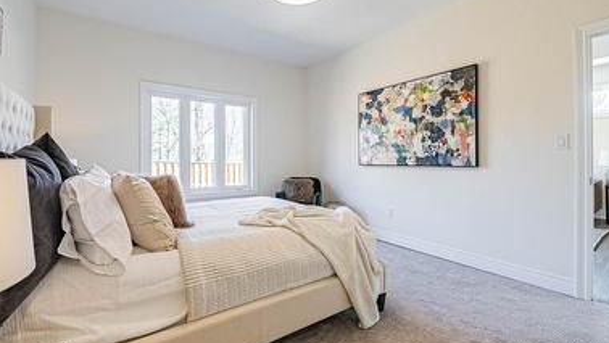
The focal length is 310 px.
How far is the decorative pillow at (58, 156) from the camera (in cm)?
162.9
